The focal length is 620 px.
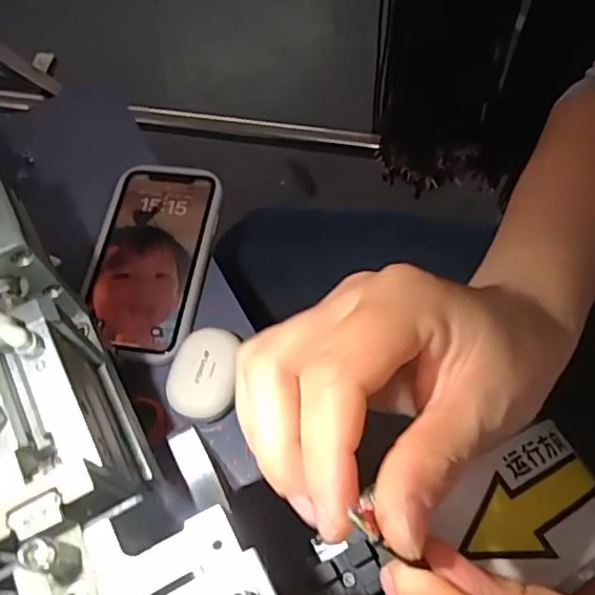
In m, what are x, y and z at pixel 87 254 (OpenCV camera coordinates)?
(-0.152, -0.031, 0.449)

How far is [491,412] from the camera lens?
0.587 ft

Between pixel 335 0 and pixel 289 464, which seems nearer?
pixel 289 464

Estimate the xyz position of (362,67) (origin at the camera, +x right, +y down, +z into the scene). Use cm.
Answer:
(17.8, -63.3, 170.5)

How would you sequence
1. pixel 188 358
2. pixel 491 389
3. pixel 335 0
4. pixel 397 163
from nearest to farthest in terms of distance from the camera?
pixel 491 389 < pixel 188 358 < pixel 397 163 < pixel 335 0

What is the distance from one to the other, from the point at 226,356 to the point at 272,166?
36.88 inches

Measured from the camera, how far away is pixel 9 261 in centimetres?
28.3

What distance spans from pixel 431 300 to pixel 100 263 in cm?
32.3

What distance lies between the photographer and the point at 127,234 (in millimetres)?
454

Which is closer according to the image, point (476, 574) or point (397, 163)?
point (476, 574)

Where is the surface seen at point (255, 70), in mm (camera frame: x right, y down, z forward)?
(-113, -614, 1677)

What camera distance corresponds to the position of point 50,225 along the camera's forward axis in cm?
46.0

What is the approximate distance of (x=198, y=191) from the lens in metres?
0.464

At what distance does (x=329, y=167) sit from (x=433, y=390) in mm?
1122

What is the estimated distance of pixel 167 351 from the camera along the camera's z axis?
16.22 inches

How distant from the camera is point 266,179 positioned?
4.171ft

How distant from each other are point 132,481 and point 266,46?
1.523 meters

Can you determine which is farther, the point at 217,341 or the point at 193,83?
the point at 193,83

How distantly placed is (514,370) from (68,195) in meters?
0.398

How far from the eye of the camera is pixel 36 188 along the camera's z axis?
1.584 ft

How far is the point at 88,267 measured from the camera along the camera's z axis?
44.3 centimetres

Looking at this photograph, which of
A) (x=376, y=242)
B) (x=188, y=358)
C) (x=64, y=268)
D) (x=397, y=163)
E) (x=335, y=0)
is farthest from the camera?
(x=335, y=0)
